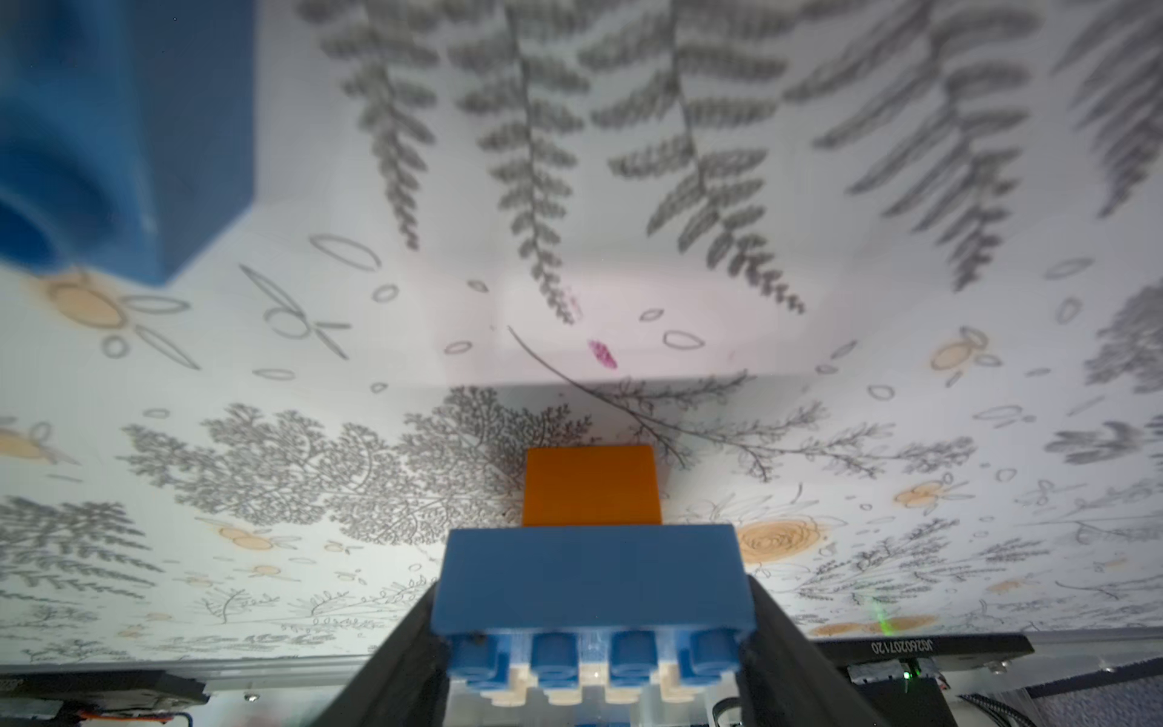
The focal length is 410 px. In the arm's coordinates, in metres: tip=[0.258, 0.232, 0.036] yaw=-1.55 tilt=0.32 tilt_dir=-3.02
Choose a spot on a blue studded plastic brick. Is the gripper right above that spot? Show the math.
Blue studded plastic brick: pixel (591, 579)
Going straight down, the gripper lands at: (590, 598)
Gap right in the image ~ 0.000 m
Gap up in the image ~ 0.019 m
Image right, in the arm's axes = (cos(yaw), sin(yaw)) = (cos(-1.55), sin(-1.55)) = (0.021, -1.000)
Image up, in the arm's axes = (-sin(yaw), cos(yaw)) = (1.000, 0.021)
Move = gap right * image right + gap up * image up = 0.000 * (0.021, -1.000) + 0.019 * (1.000, 0.021) = (0.019, 0.000) m
Goal = tip + move = (0.258, 0.232) + (0.019, 0.000) = (0.277, 0.232) m
Distance to move = sqrt(0.019**2 + 0.000**2) = 0.019 m
Lined up (within 0.02 m)? 0.019 < 0.02, so yes
